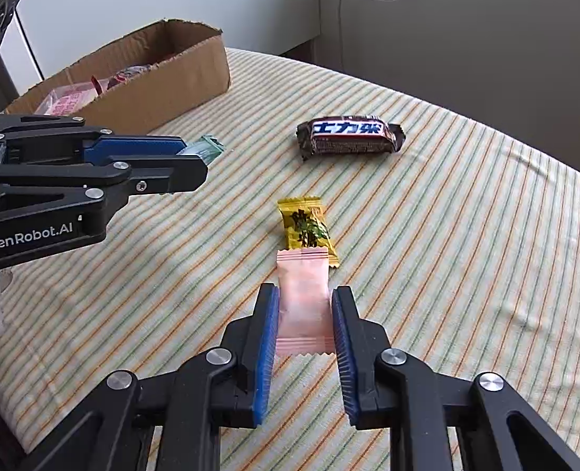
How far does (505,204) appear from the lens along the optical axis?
0.19 meters

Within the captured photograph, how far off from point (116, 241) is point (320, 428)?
17.0 cm

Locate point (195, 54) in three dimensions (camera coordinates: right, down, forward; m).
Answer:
(-0.085, -0.159, 0.247)

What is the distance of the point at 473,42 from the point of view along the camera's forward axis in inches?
18.18

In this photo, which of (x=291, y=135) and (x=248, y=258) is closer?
(x=248, y=258)

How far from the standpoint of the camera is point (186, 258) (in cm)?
18.9

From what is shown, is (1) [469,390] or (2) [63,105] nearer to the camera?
(1) [469,390]

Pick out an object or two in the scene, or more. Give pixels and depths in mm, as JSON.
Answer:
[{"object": "pale pink oblong candy wrapper", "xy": [303, 301], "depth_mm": 123}, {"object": "brown chocolate bar", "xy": [351, 136], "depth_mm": 216}, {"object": "yellow candy wrapper", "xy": [307, 230], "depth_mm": 185}, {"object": "striped tablecloth", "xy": [484, 249], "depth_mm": 173}]

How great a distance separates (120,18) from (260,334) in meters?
0.48

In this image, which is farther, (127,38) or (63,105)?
(127,38)

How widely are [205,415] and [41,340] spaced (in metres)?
0.17

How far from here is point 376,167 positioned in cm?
22.1

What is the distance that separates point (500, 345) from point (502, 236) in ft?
0.24

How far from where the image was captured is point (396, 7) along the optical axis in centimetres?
51.1

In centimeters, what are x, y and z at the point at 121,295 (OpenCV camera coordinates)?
(-10.1, 3.7, 17.6)

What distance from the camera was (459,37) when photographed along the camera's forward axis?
474 millimetres

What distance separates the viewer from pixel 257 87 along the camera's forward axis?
0.992 ft

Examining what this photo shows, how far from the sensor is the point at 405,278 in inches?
6.69
